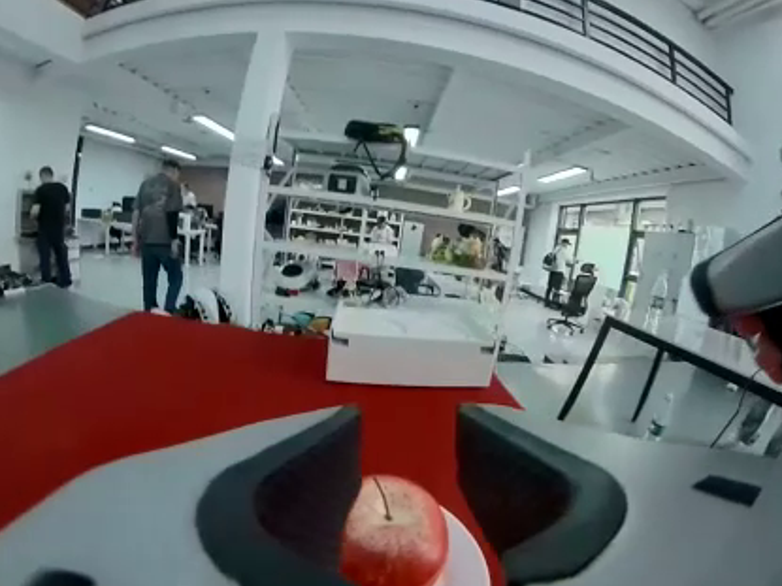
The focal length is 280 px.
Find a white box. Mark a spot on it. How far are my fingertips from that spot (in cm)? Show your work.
Where the fingertips would meet: pixel (426, 398), depth ≈ 11.0 cm
White box: pixel (411, 349), depth ≈ 39.4 cm
Ahead = object depth - fingertip depth = 39.4 - 11.0 = 28.4 cm
Right of the fingertips ≈ -0.1 cm
Down from the fingertips ≈ 6.3 cm
Total distance = sqrt(ahead^2 + right^2 + down^2) = sqrt(28.4^2 + (-0.1)^2 + 6.3^2) = 29.1 cm
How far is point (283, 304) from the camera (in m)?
2.041
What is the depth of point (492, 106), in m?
3.009
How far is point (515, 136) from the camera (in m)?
3.804
